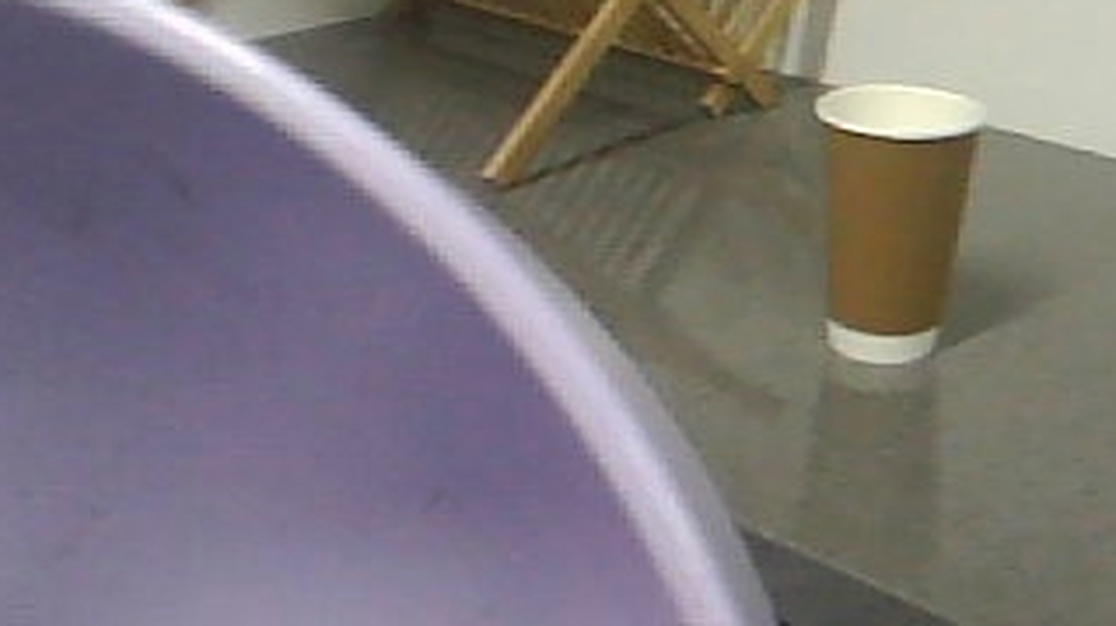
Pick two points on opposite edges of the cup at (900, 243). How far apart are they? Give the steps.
Actual size ≈ 15.2 cm
Edge pixels: (900, 85), (900, 361)
Size in the image = 361 − 85 = 276 px
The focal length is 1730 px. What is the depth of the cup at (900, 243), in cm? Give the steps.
Distance from the camera = focal length × actual size ÷ size in the image = 1730 × 15.2 ÷ 276 = 95.3 cm
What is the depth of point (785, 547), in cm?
75.3
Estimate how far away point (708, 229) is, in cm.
109.9
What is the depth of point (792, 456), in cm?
82.9
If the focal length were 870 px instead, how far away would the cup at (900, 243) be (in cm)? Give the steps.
Distance from the camera = focal length × actual size ÷ size in the image = 870 × 15.2 ÷ 276 = 47.9 cm
